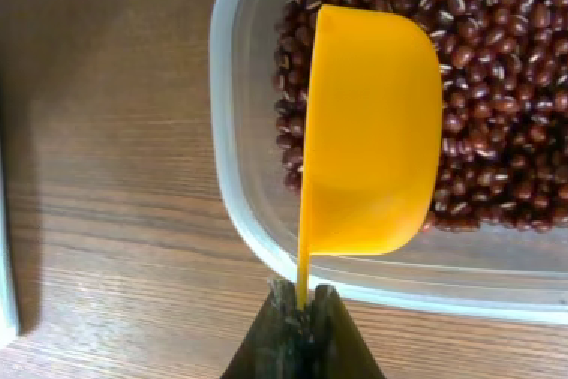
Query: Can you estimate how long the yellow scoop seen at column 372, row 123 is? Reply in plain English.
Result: The longest visible dimension of the yellow scoop seen at column 372, row 123 is 2.2 inches.
